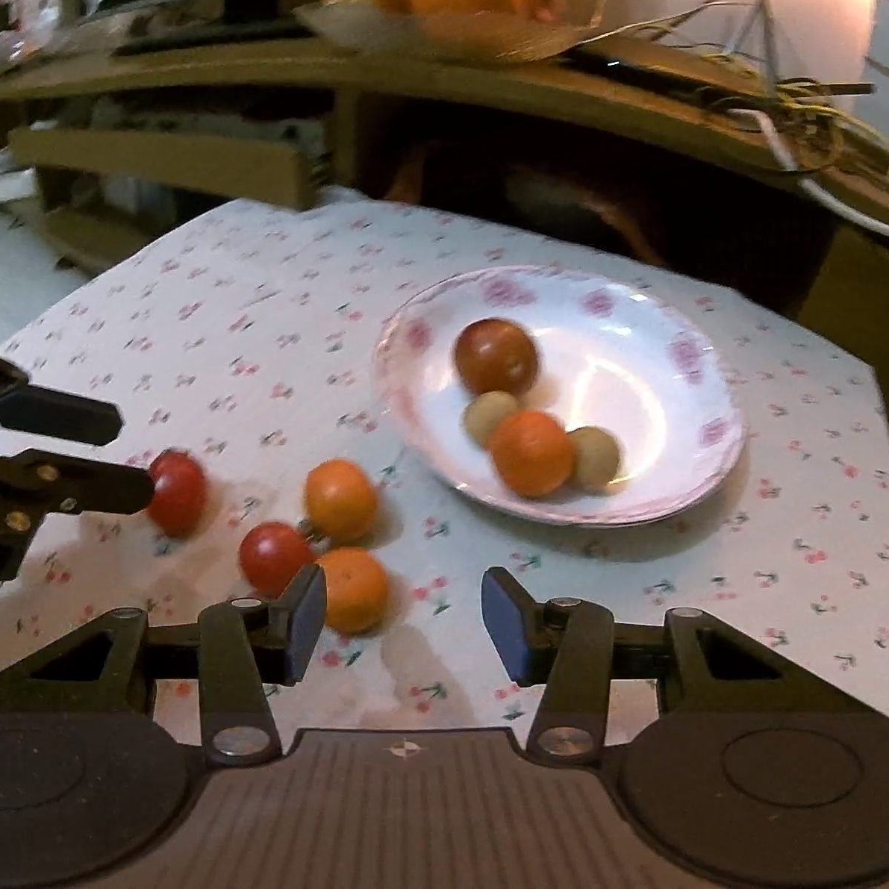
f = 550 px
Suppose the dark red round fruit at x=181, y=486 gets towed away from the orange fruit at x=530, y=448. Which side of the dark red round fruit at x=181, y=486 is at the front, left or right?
Left.
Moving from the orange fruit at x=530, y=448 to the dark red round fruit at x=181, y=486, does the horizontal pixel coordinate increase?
No.
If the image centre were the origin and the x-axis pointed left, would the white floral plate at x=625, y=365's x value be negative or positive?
Negative.
